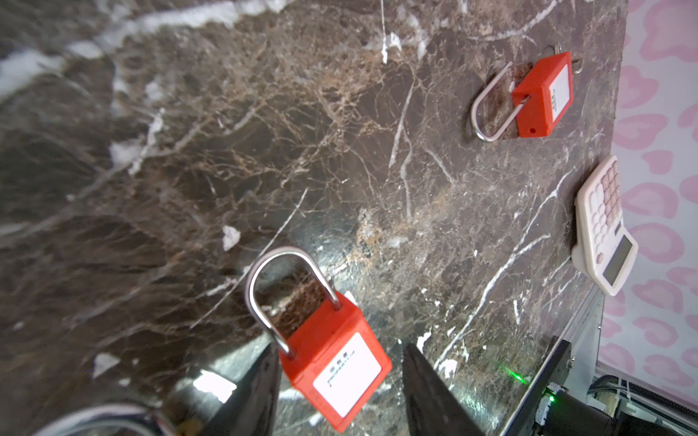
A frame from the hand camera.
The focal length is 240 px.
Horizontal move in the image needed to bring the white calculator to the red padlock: left.
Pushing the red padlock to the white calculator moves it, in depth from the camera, farther
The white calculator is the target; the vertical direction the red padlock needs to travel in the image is up.
